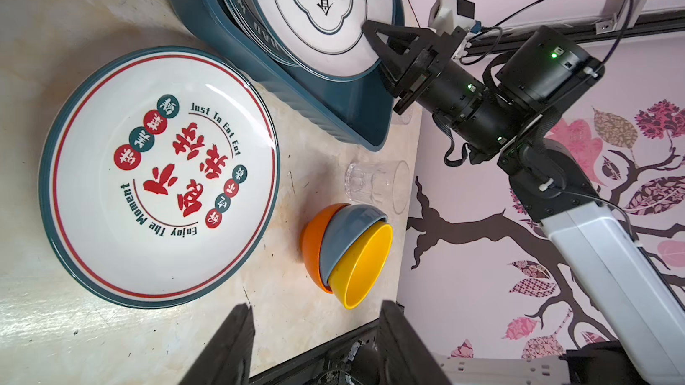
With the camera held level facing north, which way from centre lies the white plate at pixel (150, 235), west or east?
west
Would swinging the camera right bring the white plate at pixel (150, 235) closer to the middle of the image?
no
